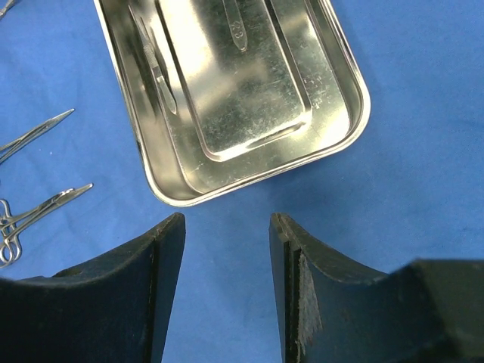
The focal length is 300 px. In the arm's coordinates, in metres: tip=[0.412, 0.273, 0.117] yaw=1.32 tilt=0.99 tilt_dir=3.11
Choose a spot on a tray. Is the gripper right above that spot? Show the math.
Tray: at (244, 91)
Going straight down, the gripper lands at: (263, 213)
Offset right in the image: about -0.014 m
Offset up in the image: about 0.101 m
Image right, in the arm's axes = (cos(yaw), sin(yaw)) = (cos(1.32), sin(1.32)) = (0.248, 0.969)
Image up, in the arm's axes = (-sin(yaw), cos(yaw)) = (-0.969, 0.248)
Move = offset right * image right + offset up * image up = -0.014 * (0.248, 0.969) + 0.101 * (-0.969, 0.248) = (-0.101, 0.011) m
Goal = tip + move = (0.412, 0.273) + (-0.101, 0.011) = (0.311, 0.284) m
Length of the move = sqrt((-0.101)^2 + 0.011^2) = 0.102 m
Lined up (within 0.02 m)? 0.102 >= 0.02, so no
